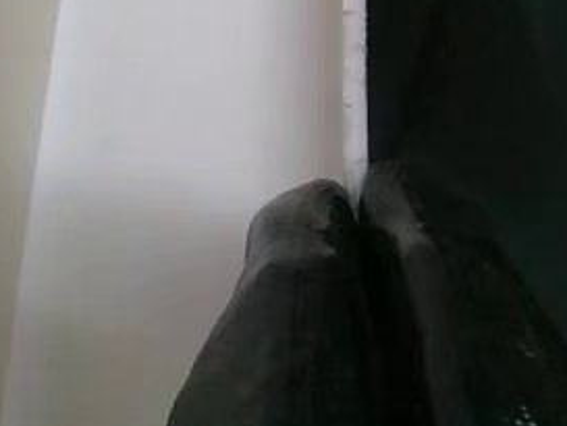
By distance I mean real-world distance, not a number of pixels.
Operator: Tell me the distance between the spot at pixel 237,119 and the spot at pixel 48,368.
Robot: Going straight from the spot at pixel 237,119 to the spot at pixel 48,368 covers 2.2in.
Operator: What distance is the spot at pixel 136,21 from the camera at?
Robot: The depth at the spot at pixel 136,21 is 6.8in.
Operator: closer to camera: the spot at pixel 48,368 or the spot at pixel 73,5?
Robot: Depth-wise, of the spot at pixel 48,368 and the spot at pixel 73,5, the nearer is the spot at pixel 48,368.
